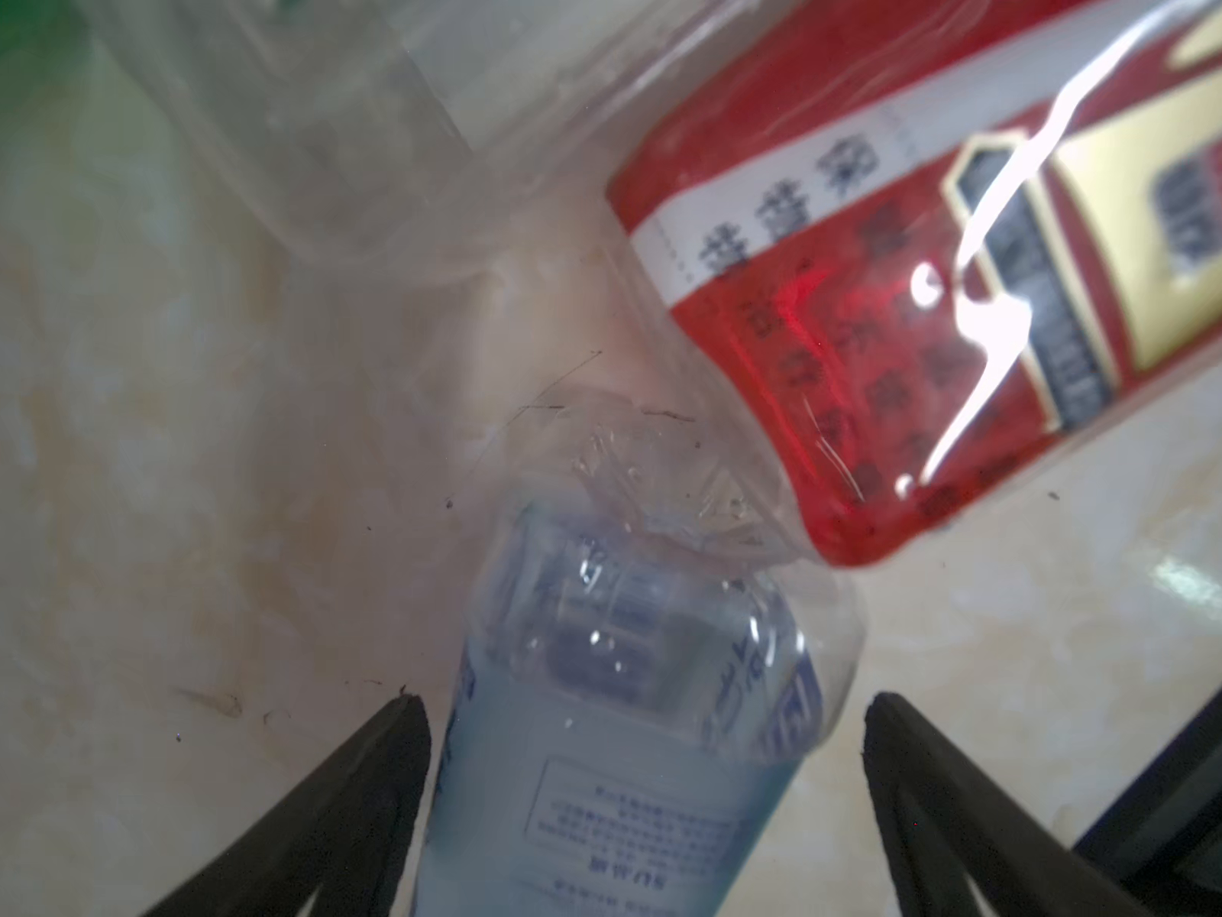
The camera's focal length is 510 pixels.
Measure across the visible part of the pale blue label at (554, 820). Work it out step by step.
True size ≈ 4.9 cm
Endpoints: (437, 779), (730, 884)
Size in pixels = √((730 - 437)² + (884 - 779)²) = 311 px
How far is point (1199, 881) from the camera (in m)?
0.13
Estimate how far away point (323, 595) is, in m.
0.14
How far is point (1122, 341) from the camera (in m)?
0.05
